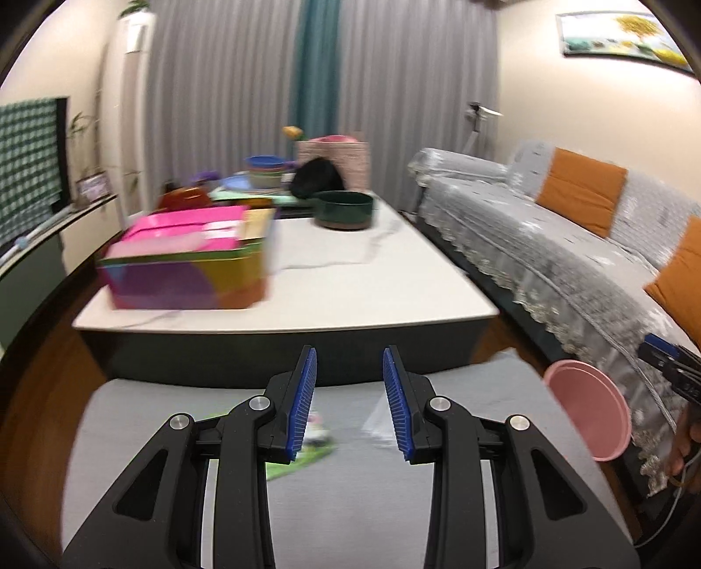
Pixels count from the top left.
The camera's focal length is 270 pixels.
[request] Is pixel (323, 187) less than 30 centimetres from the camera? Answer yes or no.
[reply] No
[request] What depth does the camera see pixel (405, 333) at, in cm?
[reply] 30.6
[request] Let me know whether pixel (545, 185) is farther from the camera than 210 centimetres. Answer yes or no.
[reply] No
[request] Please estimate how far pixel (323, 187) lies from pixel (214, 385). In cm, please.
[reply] 49.2
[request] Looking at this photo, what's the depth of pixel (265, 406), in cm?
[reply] 7.1
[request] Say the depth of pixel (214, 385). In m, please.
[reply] 0.301
